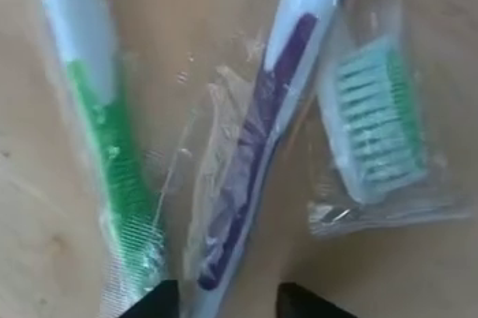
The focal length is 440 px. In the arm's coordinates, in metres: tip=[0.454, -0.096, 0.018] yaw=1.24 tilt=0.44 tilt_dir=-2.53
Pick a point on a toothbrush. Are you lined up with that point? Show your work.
Toothbrush: pixel (130, 198)
Spot straight below the gripper: (231, 300)
Error right in the picture ≈ -0.022 m
Error up in the picture ≈ 0.025 m
Picture right, in the arm's axes = (cos(yaw), sin(yaw)) = (cos(1.24), sin(1.24)) = (0.325, 0.946)
Picture up, in the arm's axes = (-sin(yaw), cos(yaw)) = (-0.946, 0.325)
Move = error right × picture right + error up × picture up = -0.022 × (0.325, 0.946) + 0.025 × (-0.946, 0.325) = (-0.031, -0.013) m
Target = tip + move = (0.454, -0.096) + (-0.031, -0.013) = (0.423, -0.109) m
Length of the move = √((-0.031)² + (-0.013)²) = 0.034 m
Lined up (within 0.02 m)? 0.034 ≥ 0.02, so no
